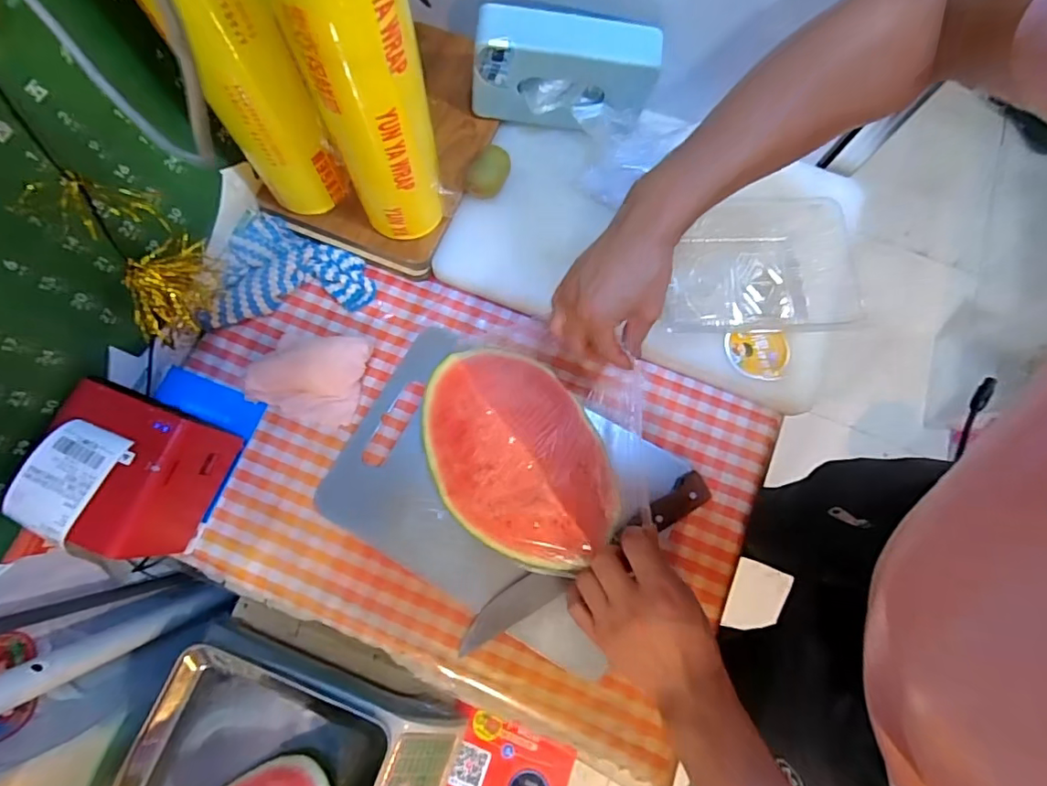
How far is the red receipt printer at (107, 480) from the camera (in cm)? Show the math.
Opposite edges: (33, 448), (206, 518)
Actual size ≈ 17.4 cm
Apparent size = √((206 − 33)² + (518 − 448)²) = 187 px
Focal length ≈ 520 px
Distance from the camera = focal length × actual size / apparent size = 520 × 17.4 / 187 = 48.4 cm
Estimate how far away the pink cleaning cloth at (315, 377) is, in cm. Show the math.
Opposite edges: (244, 381), (362, 381)
Actual size ≈ 12.8 cm
Apparent size = 362 − 244 = 118 px
Distance from the camera = focal length × actual size / apparent size = 520 × 12.8 / 118 = 56.4 cm
